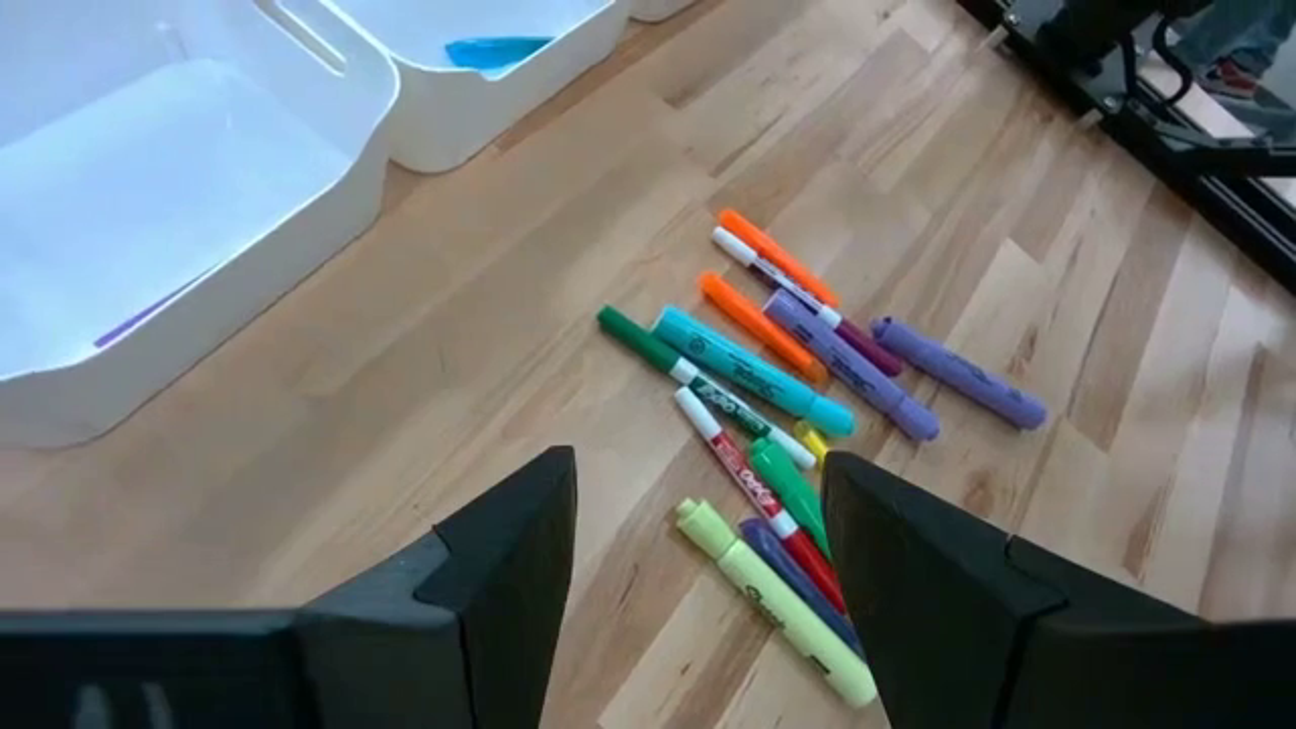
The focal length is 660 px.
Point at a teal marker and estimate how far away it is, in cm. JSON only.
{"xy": [677, 327], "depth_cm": 34.2}
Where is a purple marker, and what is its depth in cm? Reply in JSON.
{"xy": [1019, 406], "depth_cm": 39.6}
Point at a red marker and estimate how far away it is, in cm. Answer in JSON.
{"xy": [798, 545], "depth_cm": 32.2}
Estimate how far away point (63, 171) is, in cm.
28.3
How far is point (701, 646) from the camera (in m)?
0.298
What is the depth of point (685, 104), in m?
0.423
